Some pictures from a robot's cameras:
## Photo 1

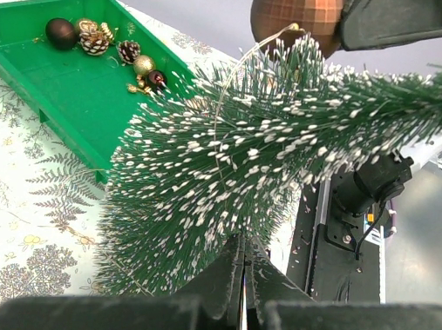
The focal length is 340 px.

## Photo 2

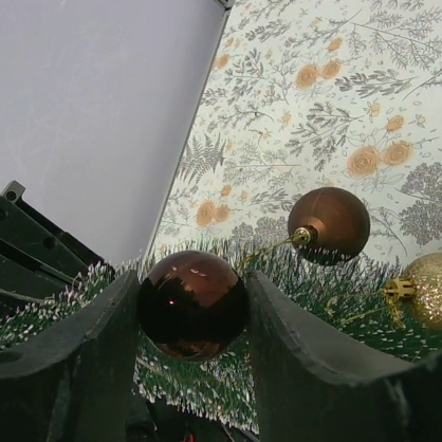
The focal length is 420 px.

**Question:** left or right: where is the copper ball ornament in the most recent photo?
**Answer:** right

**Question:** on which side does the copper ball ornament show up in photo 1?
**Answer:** left

